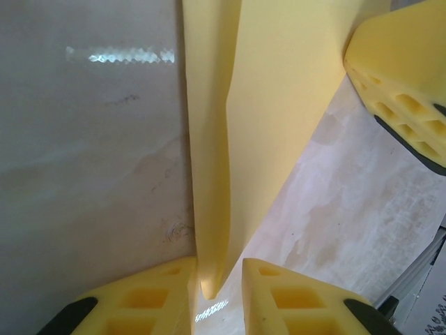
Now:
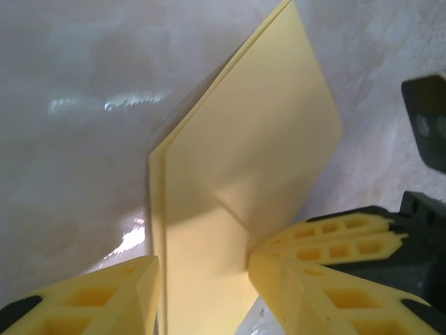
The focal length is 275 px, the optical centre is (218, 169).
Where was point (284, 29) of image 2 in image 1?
out of view
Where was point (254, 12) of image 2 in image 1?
out of view
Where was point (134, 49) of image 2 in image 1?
out of view
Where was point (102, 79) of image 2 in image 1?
out of view
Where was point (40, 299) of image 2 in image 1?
on the gripper
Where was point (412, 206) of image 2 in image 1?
moved
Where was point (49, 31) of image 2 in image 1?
out of view
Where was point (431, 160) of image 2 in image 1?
moved
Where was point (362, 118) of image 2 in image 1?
hidden
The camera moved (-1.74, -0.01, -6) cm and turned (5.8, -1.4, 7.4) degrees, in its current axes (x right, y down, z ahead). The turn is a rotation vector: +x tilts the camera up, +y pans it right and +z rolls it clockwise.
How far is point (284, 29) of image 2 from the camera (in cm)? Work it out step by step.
Match in image 1: out of view, so can't triangulate
Depth by eye ≈ 13.3 cm
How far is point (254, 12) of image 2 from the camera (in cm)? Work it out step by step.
Match in image 1: out of view, so can't triangulate
Depth by eye ≈ 11.9 cm
